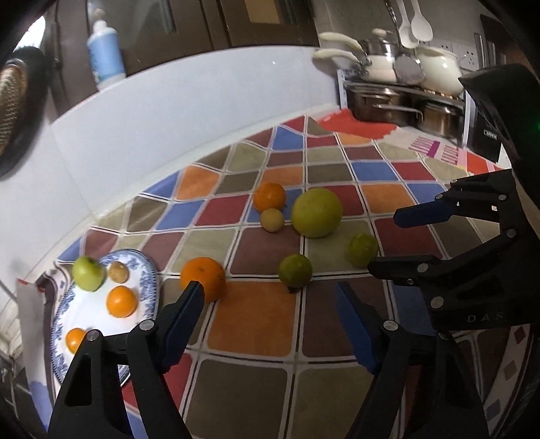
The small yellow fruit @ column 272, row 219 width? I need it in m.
~0.026 metres
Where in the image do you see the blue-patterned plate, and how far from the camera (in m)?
column 148, row 270, 0.205 metres
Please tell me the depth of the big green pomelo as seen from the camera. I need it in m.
~0.185 metres
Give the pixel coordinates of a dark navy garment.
not in view
